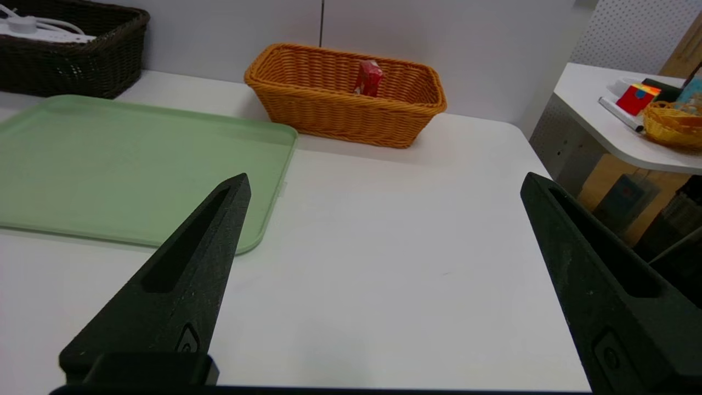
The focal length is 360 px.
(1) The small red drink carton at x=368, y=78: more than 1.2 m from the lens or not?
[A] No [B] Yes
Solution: [A]
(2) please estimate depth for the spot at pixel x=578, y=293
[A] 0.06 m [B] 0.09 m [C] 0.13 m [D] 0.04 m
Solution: [B]
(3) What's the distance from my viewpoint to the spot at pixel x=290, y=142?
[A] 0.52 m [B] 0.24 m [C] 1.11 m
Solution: [A]
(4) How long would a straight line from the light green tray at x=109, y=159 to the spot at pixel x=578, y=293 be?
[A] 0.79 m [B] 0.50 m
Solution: [B]
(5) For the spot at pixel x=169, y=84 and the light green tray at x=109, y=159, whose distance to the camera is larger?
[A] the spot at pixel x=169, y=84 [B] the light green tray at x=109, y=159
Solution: [A]
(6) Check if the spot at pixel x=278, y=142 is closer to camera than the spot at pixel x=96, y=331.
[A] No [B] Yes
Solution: [A]
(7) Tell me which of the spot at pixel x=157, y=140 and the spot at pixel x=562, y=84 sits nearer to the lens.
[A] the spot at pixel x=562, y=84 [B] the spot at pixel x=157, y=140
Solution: [B]
